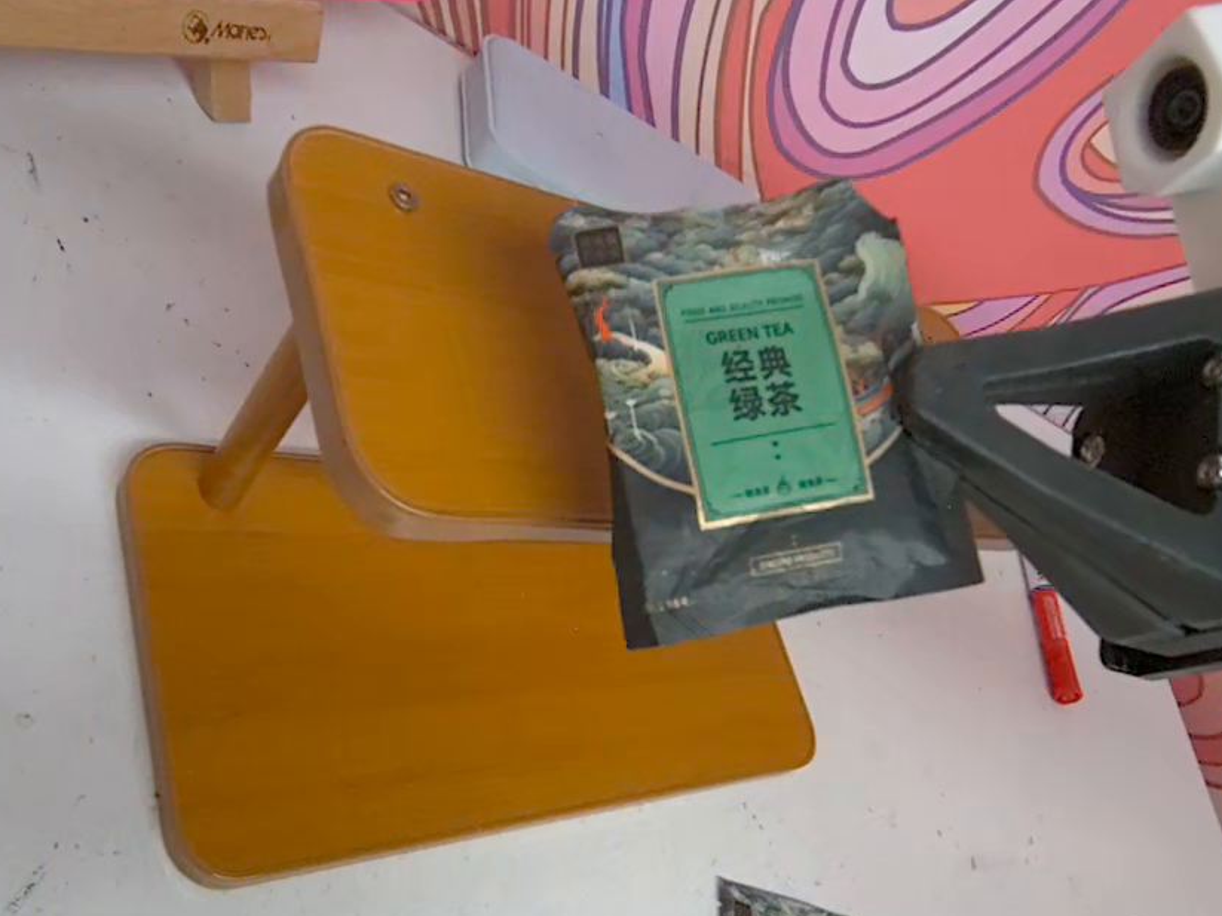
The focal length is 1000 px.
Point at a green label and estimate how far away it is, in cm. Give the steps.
Position in the image: (744, 322)
Opposite edges: (741, 272), (787, 511)
Size in pixels = sqrt((787 - 741)**2 + (511 - 272)**2) = 243 px
True size ~ 4.9 cm
Distance from the camera = focal length * true size / size in pixels = 1000 * 4.9 / 243 = 20.2 cm
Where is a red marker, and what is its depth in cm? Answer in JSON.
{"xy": [1051, 656], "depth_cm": 64.4}
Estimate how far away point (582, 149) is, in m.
0.517
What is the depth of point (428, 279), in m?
0.226
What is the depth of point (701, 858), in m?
0.405
